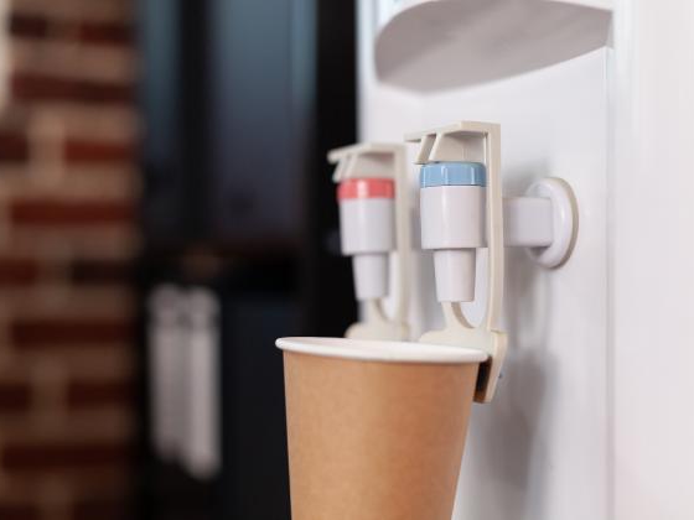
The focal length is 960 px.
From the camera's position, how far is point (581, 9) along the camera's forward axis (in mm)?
502

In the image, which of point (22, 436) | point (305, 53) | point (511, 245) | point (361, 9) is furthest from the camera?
point (22, 436)

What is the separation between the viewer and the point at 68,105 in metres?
1.89

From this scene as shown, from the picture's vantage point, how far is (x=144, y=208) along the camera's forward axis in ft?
5.73

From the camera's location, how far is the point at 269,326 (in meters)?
1.19

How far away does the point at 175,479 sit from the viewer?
5.45 feet

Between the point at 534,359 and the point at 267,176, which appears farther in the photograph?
the point at 267,176

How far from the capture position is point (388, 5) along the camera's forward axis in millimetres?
594

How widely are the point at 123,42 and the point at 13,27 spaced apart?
8.3 inches

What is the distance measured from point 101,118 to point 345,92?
1054mm

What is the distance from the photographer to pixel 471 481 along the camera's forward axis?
638 mm

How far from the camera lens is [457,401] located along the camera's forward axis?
0.48 m

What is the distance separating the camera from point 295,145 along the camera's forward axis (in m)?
1.01

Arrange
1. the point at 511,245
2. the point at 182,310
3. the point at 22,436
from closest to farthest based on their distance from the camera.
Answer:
the point at 511,245 < the point at 182,310 < the point at 22,436

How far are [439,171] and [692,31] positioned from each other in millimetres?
144

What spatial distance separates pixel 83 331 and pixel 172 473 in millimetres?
385

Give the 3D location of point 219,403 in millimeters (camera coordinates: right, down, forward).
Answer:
(-175, 197, 1329)

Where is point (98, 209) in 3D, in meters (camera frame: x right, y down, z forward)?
(-0.49, -0.10, 1.91)

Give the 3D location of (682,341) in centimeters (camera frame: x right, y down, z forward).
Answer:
(16, 4, 46)

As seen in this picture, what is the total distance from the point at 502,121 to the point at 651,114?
0.16 meters

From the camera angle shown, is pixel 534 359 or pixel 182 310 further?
pixel 182 310

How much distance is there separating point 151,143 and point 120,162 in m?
0.23

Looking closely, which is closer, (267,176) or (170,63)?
(267,176)
